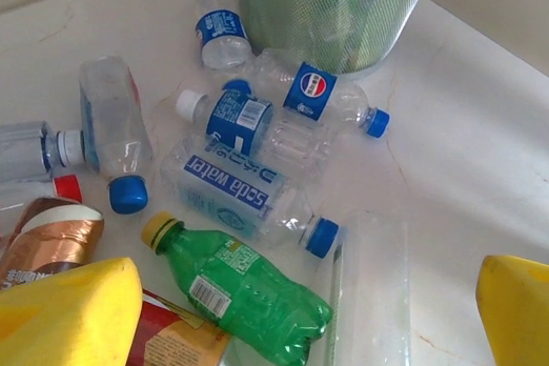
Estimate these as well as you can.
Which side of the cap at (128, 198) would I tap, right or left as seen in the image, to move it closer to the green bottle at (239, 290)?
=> left
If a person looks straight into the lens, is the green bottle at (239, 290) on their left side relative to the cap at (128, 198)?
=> yes
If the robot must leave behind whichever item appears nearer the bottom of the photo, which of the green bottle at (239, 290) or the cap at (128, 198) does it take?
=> the cap
